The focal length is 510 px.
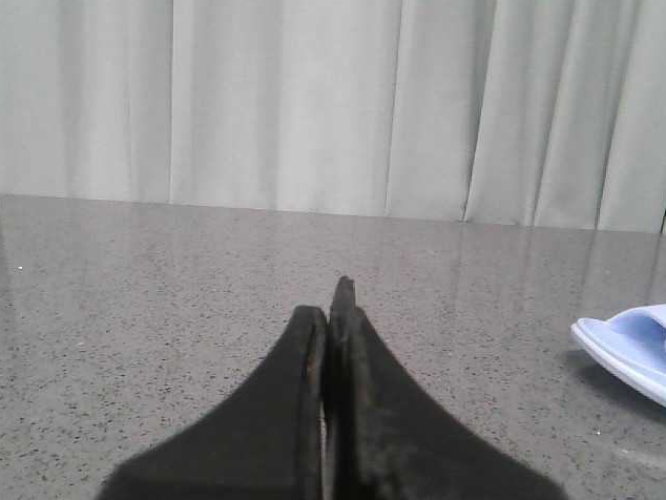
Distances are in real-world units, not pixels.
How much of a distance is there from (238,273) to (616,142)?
1.884ft

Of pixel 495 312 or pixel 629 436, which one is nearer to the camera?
pixel 629 436

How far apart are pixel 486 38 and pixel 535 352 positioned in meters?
0.474

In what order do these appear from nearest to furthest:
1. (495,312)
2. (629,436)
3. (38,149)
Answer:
1. (629,436)
2. (495,312)
3. (38,149)

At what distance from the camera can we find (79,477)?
0.242m

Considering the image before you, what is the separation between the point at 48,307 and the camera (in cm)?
41.0

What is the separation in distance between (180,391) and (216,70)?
51.7cm

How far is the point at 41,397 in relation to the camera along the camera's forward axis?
0.977 feet

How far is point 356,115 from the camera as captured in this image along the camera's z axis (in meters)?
0.719

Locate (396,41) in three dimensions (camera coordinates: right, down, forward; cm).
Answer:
(8.6, -28.2, 68.8)

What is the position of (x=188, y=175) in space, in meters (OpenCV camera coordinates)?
(-0.212, -0.109, 0.755)

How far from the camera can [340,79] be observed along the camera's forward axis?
0.703 m

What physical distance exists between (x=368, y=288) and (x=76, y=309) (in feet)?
0.811

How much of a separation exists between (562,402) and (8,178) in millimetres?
780

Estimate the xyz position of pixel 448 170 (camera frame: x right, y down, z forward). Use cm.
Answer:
(16.7, -11.5, 74.3)

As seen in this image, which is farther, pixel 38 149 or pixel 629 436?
pixel 38 149

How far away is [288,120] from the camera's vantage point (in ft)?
2.376

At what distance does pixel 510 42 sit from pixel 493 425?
1.841 feet

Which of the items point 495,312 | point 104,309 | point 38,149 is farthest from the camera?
point 38,149

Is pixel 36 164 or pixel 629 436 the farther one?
pixel 36 164

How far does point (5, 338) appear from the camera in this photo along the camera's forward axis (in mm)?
359

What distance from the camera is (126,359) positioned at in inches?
13.41

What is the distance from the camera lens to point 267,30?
2.247 feet
